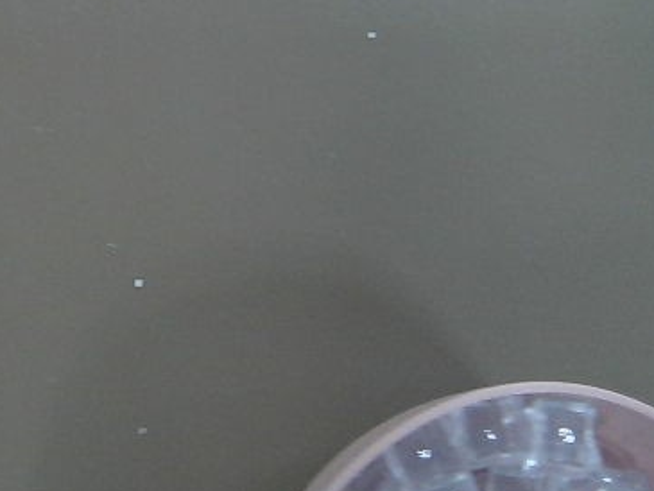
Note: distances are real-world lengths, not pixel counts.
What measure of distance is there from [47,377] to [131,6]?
16.2 centimetres

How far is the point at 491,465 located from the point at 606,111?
0.196 metres

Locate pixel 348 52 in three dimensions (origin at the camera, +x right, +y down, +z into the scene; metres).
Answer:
(0.010, -0.088, 0.379)

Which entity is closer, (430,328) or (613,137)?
(430,328)

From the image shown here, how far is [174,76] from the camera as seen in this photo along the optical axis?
1.168 feet

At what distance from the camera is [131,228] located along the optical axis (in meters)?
0.347

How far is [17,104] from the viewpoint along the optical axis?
33.6cm

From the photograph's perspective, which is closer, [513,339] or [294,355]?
[294,355]

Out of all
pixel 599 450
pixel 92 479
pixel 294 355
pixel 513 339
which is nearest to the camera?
pixel 599 450

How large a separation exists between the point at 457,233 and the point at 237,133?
111 millimetres

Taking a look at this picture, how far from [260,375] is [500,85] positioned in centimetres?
17.6

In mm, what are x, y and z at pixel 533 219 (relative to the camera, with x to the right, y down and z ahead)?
(95, -13, 399)

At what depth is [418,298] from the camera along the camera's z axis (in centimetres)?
38.1

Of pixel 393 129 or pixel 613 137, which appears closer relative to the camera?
pixel 393 129

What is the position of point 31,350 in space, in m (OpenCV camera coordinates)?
(-0.120, 0.043, 0.333)

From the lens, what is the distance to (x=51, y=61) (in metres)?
0.341

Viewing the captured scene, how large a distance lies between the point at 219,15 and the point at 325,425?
0.185 meters

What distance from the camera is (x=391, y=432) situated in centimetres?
27.5

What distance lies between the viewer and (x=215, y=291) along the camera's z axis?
356 mm

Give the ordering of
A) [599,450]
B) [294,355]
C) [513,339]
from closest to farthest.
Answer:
[599,450]
[294,355]
[513,339]

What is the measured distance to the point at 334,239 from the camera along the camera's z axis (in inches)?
14.63

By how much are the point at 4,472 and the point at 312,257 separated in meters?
0.153

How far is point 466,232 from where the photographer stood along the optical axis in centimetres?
39.0
